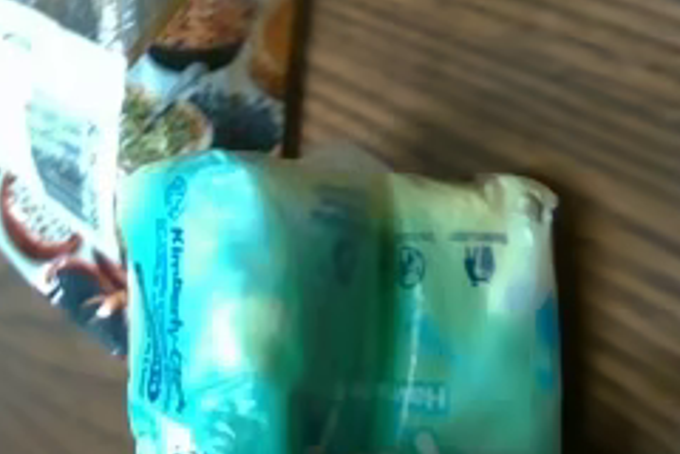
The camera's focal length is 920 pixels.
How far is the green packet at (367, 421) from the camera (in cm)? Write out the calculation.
True span ≈ 4.5 cm
Opposite edges: (131, 421), (556, 421)
Span in the image = 556 - 131 = 425 px
Depth = focal length · true span / span in the image = 920 · 4.5 / 425 = 9.7 cm
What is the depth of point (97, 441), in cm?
22.0
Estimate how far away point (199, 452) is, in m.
0.085
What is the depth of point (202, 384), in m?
0.086
